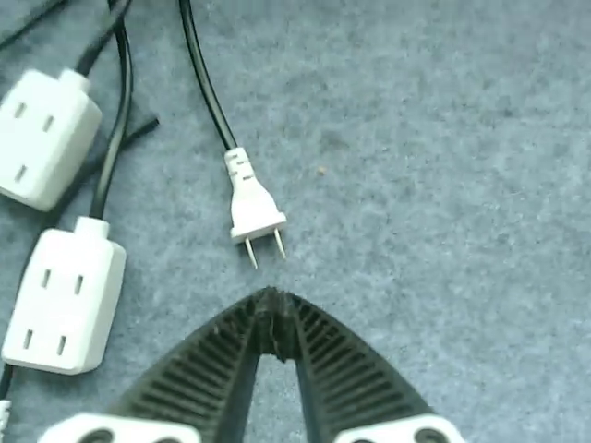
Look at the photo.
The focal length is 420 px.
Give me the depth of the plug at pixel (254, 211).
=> 0.174 m
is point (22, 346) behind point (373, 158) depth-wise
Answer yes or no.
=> no
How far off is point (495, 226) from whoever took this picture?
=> 0.197 m
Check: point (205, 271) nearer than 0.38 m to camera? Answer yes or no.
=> yes
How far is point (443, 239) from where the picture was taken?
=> 0.192 m
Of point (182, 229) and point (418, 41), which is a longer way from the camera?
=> point (418, 41)
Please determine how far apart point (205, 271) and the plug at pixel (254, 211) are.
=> 0.034 m
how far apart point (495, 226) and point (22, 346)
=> 0.200 m
